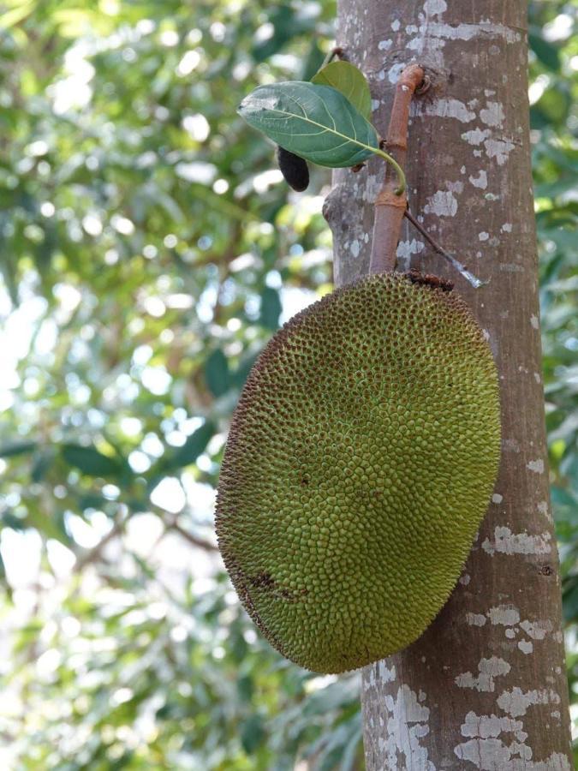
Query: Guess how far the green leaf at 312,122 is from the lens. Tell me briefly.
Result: I'd say 4.1 ft.
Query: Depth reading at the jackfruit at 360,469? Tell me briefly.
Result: Looks like 3.9 ft.
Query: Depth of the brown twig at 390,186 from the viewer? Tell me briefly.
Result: Its depth is about 4.2 ft.
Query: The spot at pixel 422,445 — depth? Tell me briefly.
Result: 3.9 ft.
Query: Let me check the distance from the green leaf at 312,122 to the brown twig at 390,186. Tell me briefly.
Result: Just about 0.3 ft.
